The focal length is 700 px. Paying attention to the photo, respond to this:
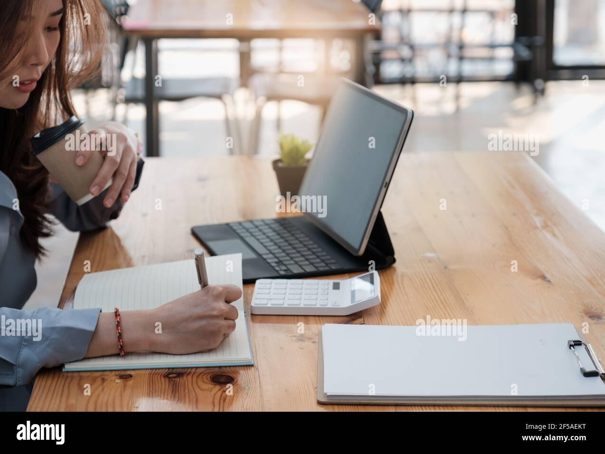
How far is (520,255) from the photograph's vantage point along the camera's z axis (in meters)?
1.15

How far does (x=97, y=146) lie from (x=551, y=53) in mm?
4684

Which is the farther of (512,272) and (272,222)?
(272,222)

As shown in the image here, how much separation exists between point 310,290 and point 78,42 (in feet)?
2.19

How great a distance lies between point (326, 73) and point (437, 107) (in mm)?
1201

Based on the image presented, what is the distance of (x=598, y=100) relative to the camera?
15.8 feet

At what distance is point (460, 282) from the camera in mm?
1064

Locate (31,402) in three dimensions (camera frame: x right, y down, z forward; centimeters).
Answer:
(-30, 19, 78)

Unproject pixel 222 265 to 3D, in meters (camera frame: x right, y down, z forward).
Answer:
(-0.12, 0.06, 1.09)

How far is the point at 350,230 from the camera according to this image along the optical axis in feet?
3.76

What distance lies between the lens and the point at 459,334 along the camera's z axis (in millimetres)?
892

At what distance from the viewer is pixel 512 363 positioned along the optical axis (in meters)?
0.82

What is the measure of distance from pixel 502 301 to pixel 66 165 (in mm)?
673

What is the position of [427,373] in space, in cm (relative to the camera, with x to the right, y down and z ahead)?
(14, 17, 81)

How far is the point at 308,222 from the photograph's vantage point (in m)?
1.30

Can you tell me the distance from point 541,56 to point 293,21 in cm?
249

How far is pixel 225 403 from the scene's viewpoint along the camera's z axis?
0.78 metres

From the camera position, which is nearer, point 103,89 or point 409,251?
point 409,251

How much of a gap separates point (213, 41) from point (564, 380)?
4746mm

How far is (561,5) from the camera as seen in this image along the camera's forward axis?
5.02 metres
